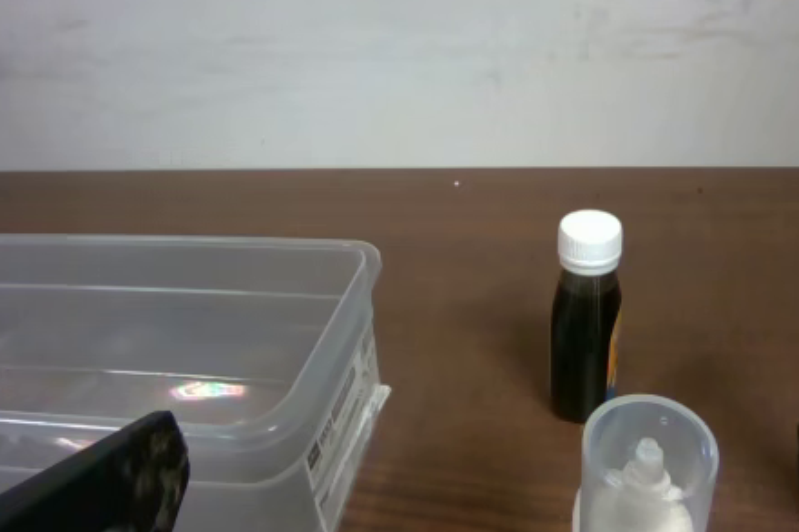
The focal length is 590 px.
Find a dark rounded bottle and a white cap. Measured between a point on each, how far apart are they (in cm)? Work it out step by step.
Dark rounded bottle: pixel (587, 301), depth ≈ 28.6 cm
White cap: pixel (591, 228), depth ≈ 28.1 cm
Offset in the image plane ≈ 3.5 cm
Depth offset = 28.6 − 28.1 = 0.5 cm
Total distance = √(offset in the image plane² + depth offset²) = √(3.5² + 0.5²) = 3.5 cm
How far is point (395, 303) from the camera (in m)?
0.42
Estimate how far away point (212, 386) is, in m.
0.36
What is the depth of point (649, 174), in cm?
60.5
